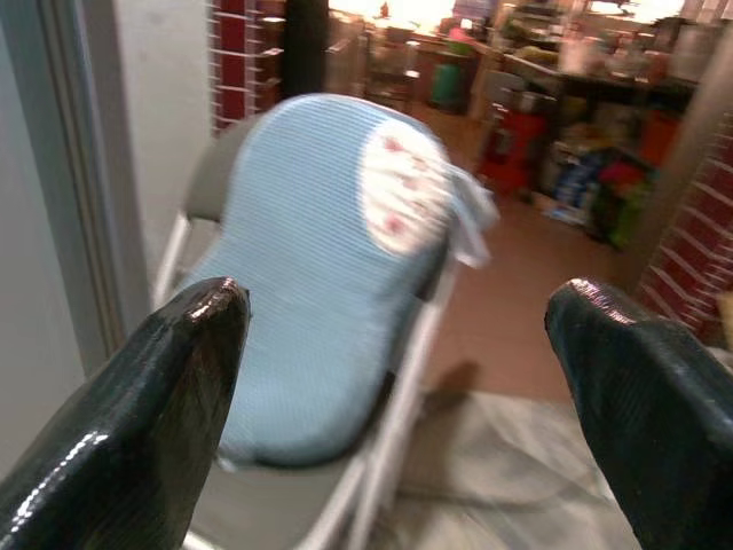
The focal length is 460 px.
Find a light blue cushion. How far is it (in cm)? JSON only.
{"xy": [332, 295], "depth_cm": 56.8}
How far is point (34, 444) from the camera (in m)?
0.06
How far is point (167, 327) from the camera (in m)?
0.07
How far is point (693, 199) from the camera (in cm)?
100.3
